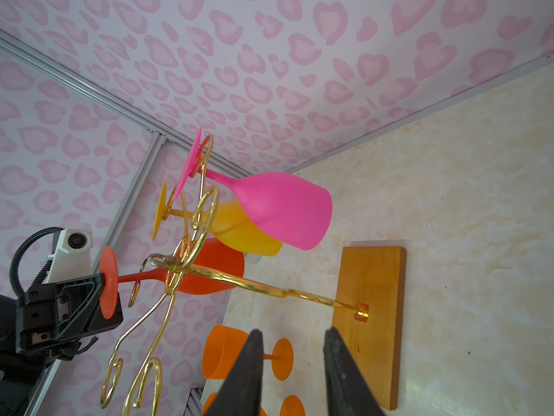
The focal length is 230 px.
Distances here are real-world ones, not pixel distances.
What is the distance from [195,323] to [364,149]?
0.77 m

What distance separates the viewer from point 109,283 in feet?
0.92

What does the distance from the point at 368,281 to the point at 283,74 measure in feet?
1.41

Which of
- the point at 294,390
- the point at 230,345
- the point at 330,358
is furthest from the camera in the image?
the point at 294,390

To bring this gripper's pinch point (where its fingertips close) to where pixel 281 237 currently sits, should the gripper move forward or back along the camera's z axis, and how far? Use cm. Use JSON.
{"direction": "forward", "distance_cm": 19.1}

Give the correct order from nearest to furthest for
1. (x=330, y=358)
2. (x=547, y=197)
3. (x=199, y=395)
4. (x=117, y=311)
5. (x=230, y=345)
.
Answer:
1. (x=330, y=358)
2. (x=547, y=197)
3. (x=117, y=311)
4. (x=230, y=345)
5. (x=199, y=395)

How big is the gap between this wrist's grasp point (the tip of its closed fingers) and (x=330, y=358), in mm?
23

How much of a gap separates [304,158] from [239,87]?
0.950 feet

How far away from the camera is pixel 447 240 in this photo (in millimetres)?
330

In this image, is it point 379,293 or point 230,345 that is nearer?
point 379,293

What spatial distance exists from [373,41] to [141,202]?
766mm

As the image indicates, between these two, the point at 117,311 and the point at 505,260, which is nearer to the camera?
the point at 505,260

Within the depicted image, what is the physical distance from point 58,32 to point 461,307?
968 mm

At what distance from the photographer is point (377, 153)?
19.90 inches

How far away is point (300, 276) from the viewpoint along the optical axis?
0.56 metres

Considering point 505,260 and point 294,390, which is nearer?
point 505,260

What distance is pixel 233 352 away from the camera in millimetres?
420

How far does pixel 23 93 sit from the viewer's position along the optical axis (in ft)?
2.18

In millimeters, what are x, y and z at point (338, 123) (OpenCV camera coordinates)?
(156, -198, 577)

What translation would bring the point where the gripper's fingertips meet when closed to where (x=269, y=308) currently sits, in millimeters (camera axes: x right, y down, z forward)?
(-22, 198, 524)

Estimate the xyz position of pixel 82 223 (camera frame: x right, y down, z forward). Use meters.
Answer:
(-0.556, 0.041, 0.702)

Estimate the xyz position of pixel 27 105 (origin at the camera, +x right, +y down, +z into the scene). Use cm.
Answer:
(-66.4, -25.7, 66.6)

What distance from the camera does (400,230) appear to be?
1.304 feet

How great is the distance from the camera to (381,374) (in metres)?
0.32

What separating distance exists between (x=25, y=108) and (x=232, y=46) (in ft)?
1.99

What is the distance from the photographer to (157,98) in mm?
709

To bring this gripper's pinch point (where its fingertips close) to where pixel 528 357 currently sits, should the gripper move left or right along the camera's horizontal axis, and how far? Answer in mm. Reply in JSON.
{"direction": "right", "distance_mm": 262}
